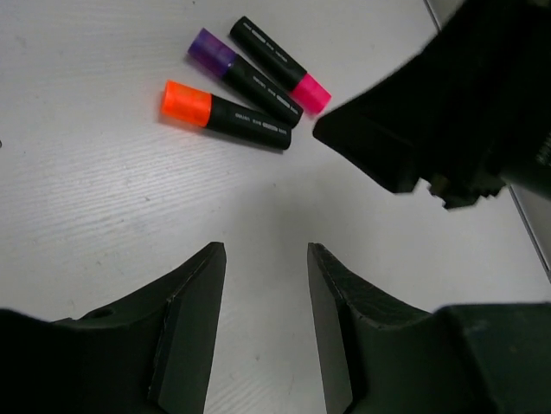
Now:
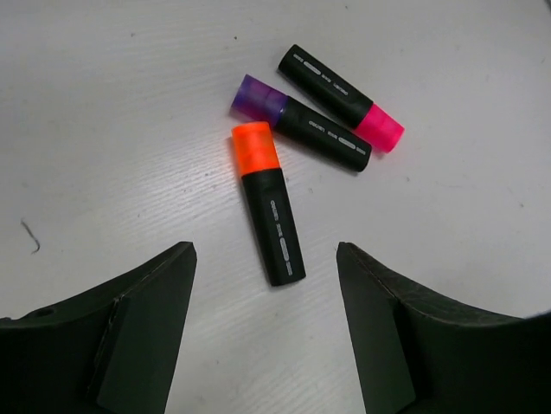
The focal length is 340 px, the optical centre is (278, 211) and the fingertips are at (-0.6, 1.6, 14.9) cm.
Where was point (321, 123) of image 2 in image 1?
[263, 80]
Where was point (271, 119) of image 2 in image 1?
[220, 69]
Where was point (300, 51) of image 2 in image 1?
[249, 22]
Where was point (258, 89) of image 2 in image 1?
[212, 42]
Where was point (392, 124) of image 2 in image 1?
[321, 91]
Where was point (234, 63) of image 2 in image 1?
[191, 21]
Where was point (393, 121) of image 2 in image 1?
[322, 89]
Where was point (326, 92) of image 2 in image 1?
[269, 57]
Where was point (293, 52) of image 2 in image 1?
[243, 21]
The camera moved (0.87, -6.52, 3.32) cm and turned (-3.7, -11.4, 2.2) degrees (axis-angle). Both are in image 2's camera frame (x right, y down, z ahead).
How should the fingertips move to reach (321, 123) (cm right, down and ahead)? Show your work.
In image 1: (263, 80)
Lens distortion: small
Without the rotation = (263, 80) rotated by (3.7, 11.4, -2.2) degrees = (326, 52)
Shift in y = 52 - 123 = -71 px
Pixels from centre = 52 - 211 = -159 px
Depth = (focal length * move down - pixels from centre * move ahead) / shift = (340 * (-6.52) - (-159) * 3.32) / (-71) = (-2216.8 - (-527.88)) / (-71) = -1688.92 / (-71) = 23.8 cm
Right of the camera = (x - centre x) * depth / focal length = (321 - 278) * 23.8 / 340 = 3.0 cm
Down from the camera = (y - centre y) * depth / focal length = (123 - 211) * 23.8 / 340 = -6.2 cm
From the fingertips = (right, down, depth) - fingertips = (3.0, -6.2, 23.8) - (-0.6, 1.6, 14.9) = (3.6, -7.8, 8.9) cm
Between the fingers? no
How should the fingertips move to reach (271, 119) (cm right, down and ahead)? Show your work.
In image 1: (220, 69)
Lens distortion: small
Without the rotation = (220, 69) rotated by (3.7, 11.4, -2.2) degrees = (282, 46)
Shift in y = 46 - 119 = -73 px
Pixels from centre = 46 - 211 = -165 px
Depth = (focal length * move down - pixels from centre * move ahead) / shift = (340 * (-6.52) - (-165) * 3.32) / (-73) = (-2216.8 - (-547.8)) / (-73) = -1669 / (-73) = 22.9 cm
Right of the camera = (x - centre x) * depth / focal length = (271 - 278) * 22.9 / 340 = -0.5 cm
Down from the camera = (y - centre y) * depth / focal length = (119 - 211) * 22.9 / 340 = -6.2 cm
From the fingertips = (right, down, depth) - fingertips = (-0.5, -6.2, 22.9) - (-0.6, 1.6, 14.9) = (0.1, -7.8, 8.0) cm
Between the fingers? no
